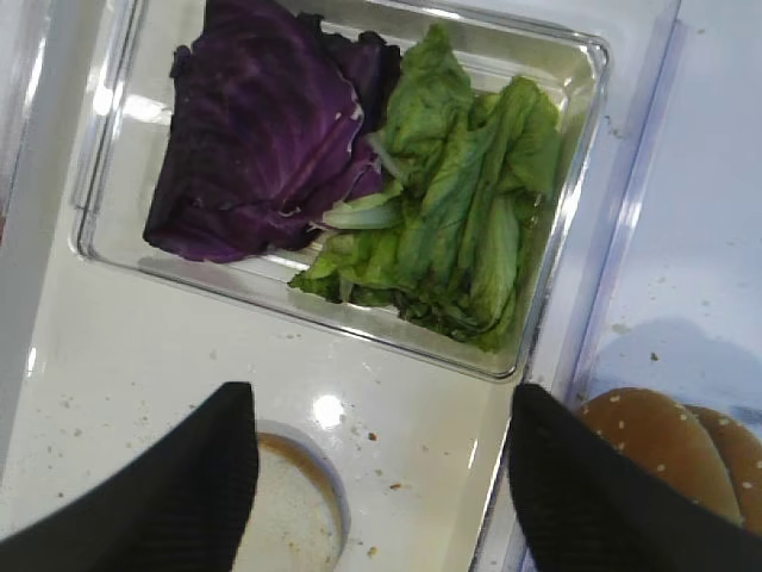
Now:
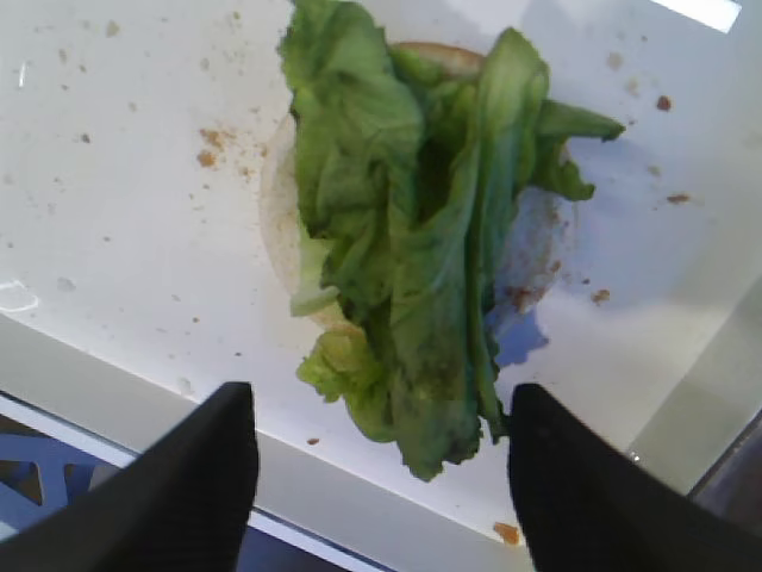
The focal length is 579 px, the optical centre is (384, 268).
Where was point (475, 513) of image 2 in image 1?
out of view
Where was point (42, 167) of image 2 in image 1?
[35, 514]
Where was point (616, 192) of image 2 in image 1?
[363, 486]
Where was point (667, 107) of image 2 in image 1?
[375, 438]
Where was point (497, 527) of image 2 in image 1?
out of view
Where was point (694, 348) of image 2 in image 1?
out of view
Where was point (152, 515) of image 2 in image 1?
on the gripper
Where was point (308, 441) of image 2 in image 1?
out of view
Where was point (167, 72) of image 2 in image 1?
[108, 451]
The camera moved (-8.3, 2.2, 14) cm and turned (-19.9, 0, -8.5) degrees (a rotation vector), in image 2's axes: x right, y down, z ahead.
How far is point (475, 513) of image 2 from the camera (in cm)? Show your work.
Same point in image 1: out of view, so can't triangulate
Estimated depth ≈ 21.2 cm
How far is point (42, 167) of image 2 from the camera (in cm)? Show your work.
Same point in image 1: (35, 514)
Lens distortion: small
Corrected for the turn = (35, 514) rotated by (19.9, 0, 8.5) degrees = (42, 251)
Parallax in y = 251 - 167 = 84 px
Pixels from centre = 251 - 268 = -17 px
Depth = (focal length × move down - pixels from centre × move ahead) / parallax = (579 × 2.2 - (-17) × 14) / 84 = (1273.8 - (-238)) / 84 = 1511.8 / 84 = 18.0 cm
